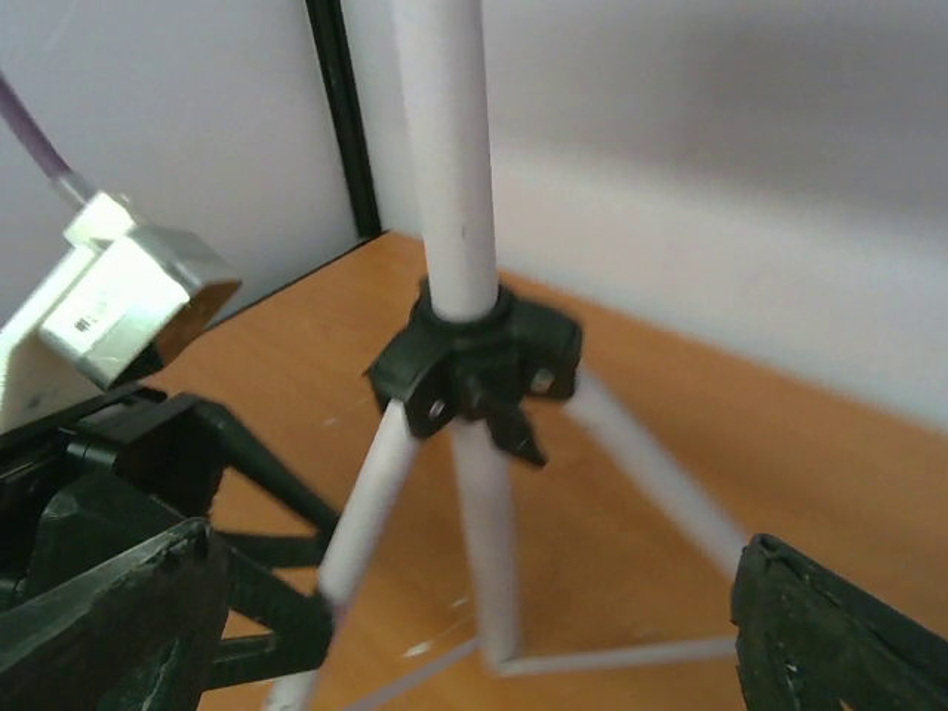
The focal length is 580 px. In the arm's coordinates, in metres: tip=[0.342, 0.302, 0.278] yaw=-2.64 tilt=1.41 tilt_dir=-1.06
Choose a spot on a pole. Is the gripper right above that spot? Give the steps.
Pole: at (445, 148)
Going straight down, the gripper lands: below the image
Gap right in the image ≈ -0.005 m
Gap up in the image ≈ 0.079 m
Image right, in the arm's axes = (cos(yaw), sin(yaw)) = (cos(-2.64), sin(-2.64)) = (-0.877, -0.481)
Image up, in the arm's axes = (-sin(yaw), cos(yaw)) = (0.481, -0.877)
Move = gap right * image right + gap up * image up = -0.005 * (-0.877, -0.481) + 0.079 * (0.481, -0.877) = (0.042, -0.067) m
New position = tip + move = (0.342, 0.302) + (0.042, -0.067) = (0.384, 0.235) m
Length of the move = sqrt(0.042^2 + (-0.067)^2) = 0.079 m
Lined up (within 0.02 m)? 0.079 >= 0.02, so no
